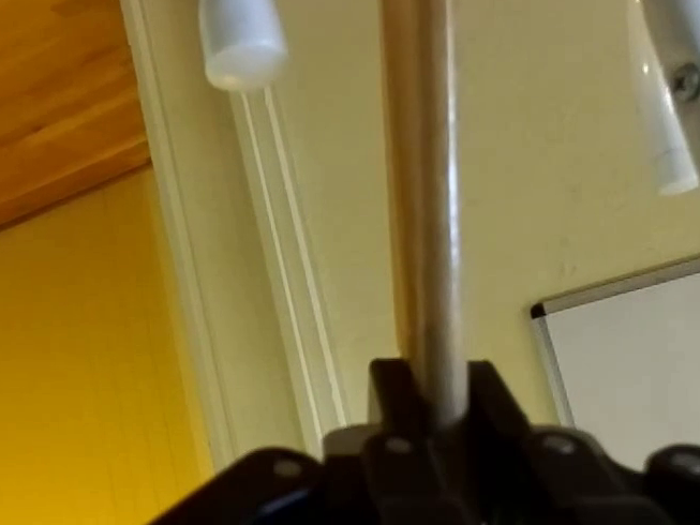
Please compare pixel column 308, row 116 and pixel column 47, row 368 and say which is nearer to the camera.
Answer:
The nearer one is pixel column 308, row 116.
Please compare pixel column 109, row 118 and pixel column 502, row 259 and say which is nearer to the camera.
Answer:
The nearer one is pixel column 502, row 259.
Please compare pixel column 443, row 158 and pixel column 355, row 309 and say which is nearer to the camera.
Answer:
The nearer one is pixel column 443, row 158.
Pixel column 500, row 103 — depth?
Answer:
The depth is 116.1 centimetres.
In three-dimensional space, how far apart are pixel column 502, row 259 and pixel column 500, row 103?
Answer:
That's roughly 22.5 centimetres.
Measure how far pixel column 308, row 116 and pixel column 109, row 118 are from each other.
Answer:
Somewhere around 93.5 centimetres.
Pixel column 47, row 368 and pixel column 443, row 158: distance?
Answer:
About 247.3 centimetres, straight-line.
